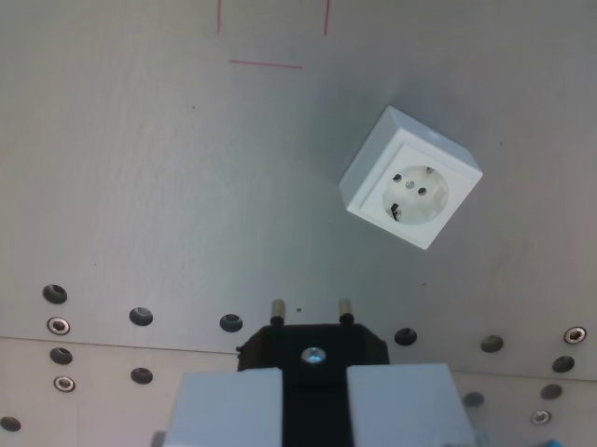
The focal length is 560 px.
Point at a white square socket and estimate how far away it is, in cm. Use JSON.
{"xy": [409, 177], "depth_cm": 35.6}
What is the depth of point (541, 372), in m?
0.474
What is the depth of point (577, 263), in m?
0.428
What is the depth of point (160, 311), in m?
0.445
